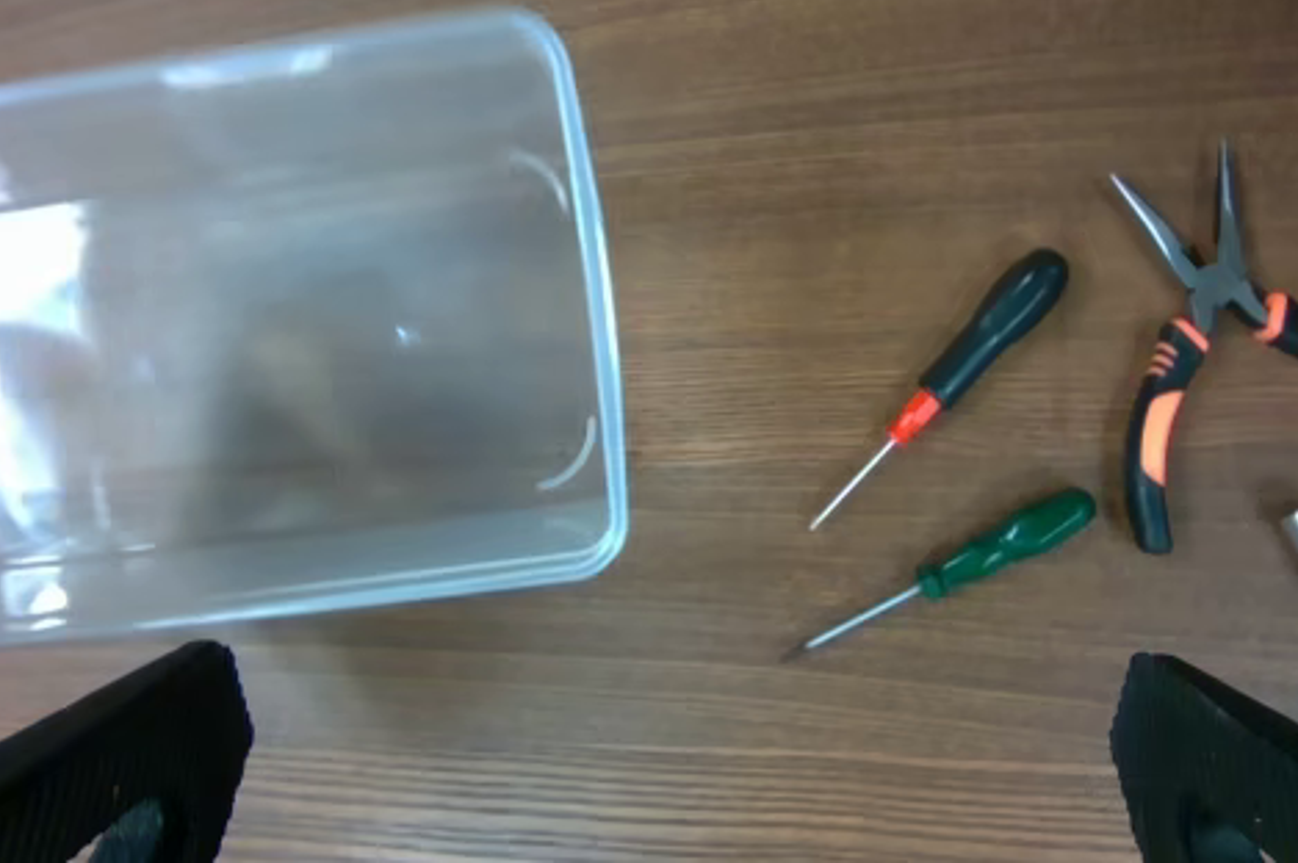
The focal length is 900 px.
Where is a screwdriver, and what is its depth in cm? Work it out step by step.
Pixel: (1058, 515)
Edge pixels: (783, 656), (1095, 500)
Apparent size = sqrt((1095 - 783)**2 + (656 - 500)**2) = 349 px
True size ~ 13.8 cm
Distance from the camera = focal length * true size / apparent size = 900 * 13.8 / 349 = 35.6 cm
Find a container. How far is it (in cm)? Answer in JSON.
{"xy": [208, 294], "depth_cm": 45.1}
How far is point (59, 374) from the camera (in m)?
0.467
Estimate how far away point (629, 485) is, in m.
0.400
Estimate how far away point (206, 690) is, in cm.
8.8
